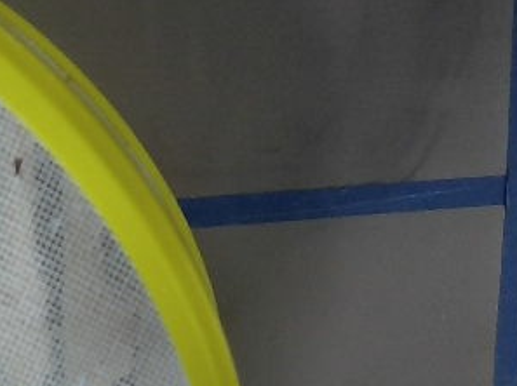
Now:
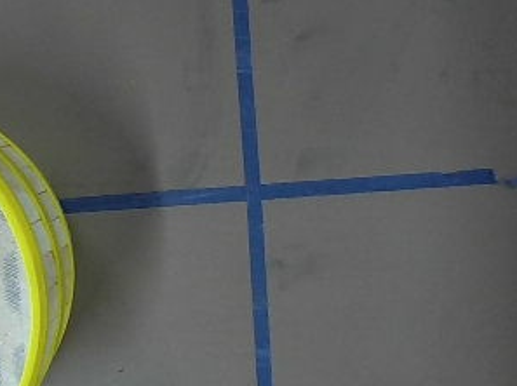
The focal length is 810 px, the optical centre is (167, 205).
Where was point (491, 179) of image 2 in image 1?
out of view
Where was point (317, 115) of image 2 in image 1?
out of view
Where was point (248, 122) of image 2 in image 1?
out of view
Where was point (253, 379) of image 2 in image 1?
out of view
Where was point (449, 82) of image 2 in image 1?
out of view
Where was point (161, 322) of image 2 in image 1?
out of view
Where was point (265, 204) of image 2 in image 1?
out of view
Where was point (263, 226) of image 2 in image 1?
out of view
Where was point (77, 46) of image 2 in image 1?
out of view
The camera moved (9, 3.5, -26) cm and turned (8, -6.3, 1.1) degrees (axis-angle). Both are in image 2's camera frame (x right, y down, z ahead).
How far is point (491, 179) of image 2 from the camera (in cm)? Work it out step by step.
Match in image 1: out of view, so can't triangulate
Depth ~ 50.8 cm
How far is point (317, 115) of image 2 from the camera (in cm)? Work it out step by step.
Match in image 1: out of view, so can't triangulate
Depth ~ 50.5 cm
